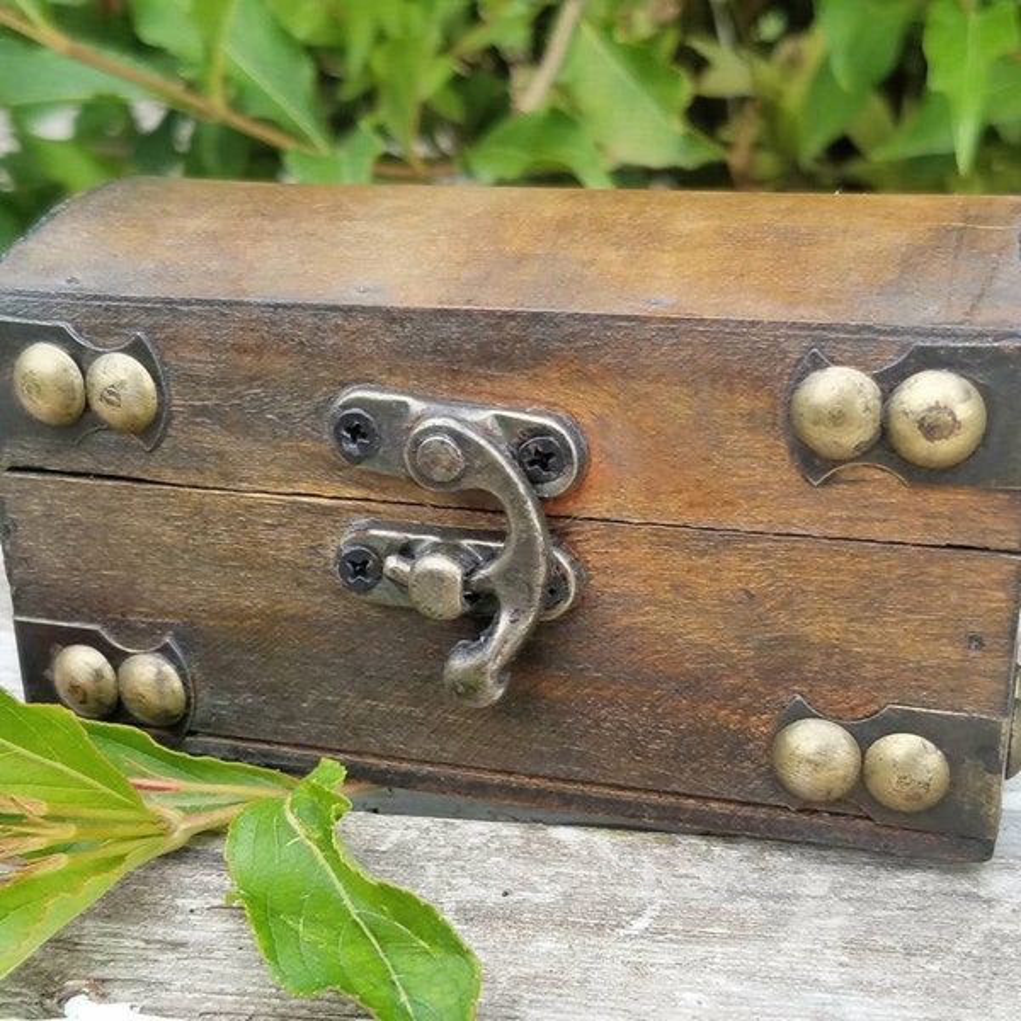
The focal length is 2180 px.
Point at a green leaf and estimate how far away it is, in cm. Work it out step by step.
Position in the image: (182, 771)
Edge pixels: (89, 739), (281, 797)
Size in pixels = sqrt((281 - 89)^2 + (797 - 739)^2) = 201 px
True size ≈ 2.3 cm
Distance = focal length * true size / size in pixels = 2180 * 2.3 / 201 = 24.9 cm
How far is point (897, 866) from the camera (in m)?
0.250
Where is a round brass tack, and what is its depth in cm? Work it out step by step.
Position in the image: (936, 419)
Edge pixels: (890, 441), (981, 397)
Size in pixels = sqrt((981 - 890)^2 + (441 - 397)^2) = 101 px
True size ≈ 1.0 cm
Distance = focal length * true size / size in pixels = 2180 * 1.0 / 101 = 21.6 cm
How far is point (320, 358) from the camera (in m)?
0.245
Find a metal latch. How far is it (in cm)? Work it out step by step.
Position in the image: (463, 553)
Edge pixels: (419, 397), (504, 690)
Size in pixels = sqrt((504 - 419)^2 + (690 - 397)^2) = 305 px
True size ≈ 3.4 cm
Distance = focal length * true size / size in pixels = 2180 * 3.4 / 305 = 24.3 cm
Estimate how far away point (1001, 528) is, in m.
0.231
